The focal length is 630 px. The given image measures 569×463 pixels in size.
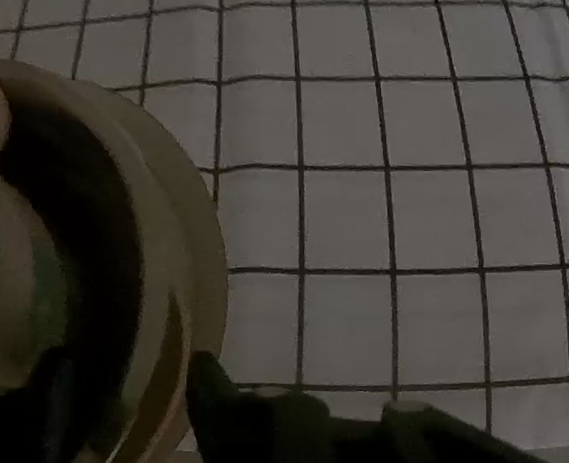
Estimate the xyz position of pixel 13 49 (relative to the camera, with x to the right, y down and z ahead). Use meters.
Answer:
(-0.145, -0.101, 0.312)

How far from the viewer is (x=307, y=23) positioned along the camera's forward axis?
12.15 inches

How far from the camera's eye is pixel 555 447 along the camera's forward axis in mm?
231

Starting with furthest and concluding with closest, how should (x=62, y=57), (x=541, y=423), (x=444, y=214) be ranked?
(x=62, y=57) → (x=444, y=214) → (x=541, y=423)

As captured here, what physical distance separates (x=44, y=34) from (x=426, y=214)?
0.22 m

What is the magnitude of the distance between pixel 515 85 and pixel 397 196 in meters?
0.09

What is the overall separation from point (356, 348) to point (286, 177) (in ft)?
0.27

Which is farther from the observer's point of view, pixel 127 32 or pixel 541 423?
pixel 127 32

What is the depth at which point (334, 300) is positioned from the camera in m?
0.26

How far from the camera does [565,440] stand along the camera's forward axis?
23.2cm

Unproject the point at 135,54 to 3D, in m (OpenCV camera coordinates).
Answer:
(-0.073, -0.090, 0.305)

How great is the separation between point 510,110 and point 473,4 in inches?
2.57

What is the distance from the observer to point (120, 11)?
317 millimetres

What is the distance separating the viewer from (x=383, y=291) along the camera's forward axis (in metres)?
0.26

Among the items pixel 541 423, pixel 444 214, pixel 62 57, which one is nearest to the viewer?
pixel 541 423

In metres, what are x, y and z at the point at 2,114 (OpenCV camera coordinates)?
(-0.084, -0.036, 0.174)

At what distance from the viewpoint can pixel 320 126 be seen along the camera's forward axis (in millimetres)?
287

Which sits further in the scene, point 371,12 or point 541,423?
point 371,12

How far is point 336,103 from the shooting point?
290 millimetres

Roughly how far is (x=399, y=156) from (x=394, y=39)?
66mm

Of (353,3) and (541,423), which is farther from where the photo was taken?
(353,3)

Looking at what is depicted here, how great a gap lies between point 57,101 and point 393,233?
5.91 inches

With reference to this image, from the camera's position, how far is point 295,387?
24.4cm
